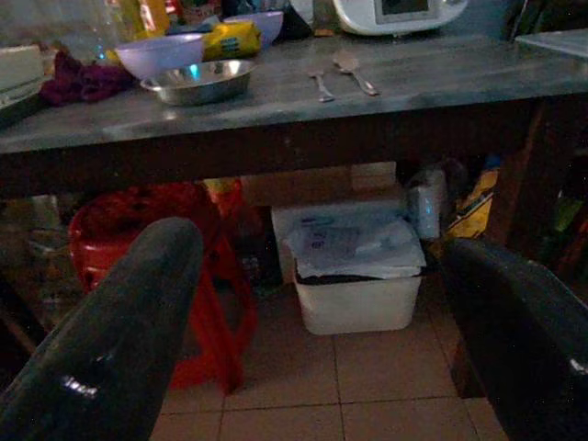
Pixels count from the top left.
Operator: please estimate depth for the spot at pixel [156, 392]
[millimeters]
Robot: 70 mm
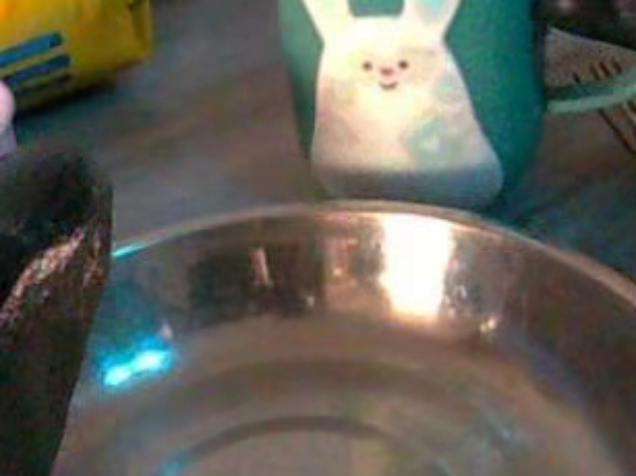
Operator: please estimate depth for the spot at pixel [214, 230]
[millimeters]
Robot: 210 mm
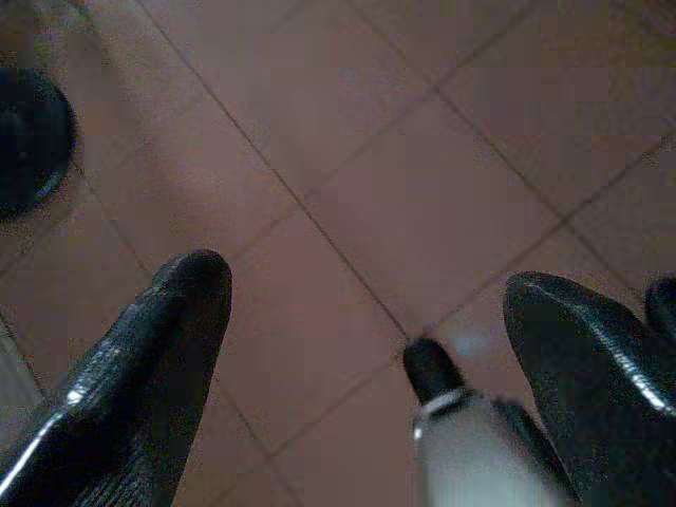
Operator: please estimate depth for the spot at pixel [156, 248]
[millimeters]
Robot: 809 mm
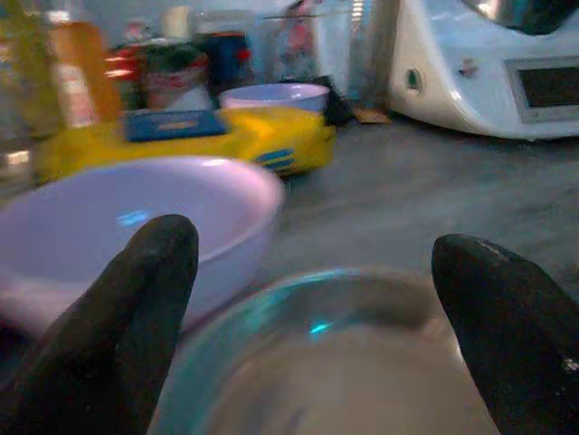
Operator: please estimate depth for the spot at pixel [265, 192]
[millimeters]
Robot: 204 mm
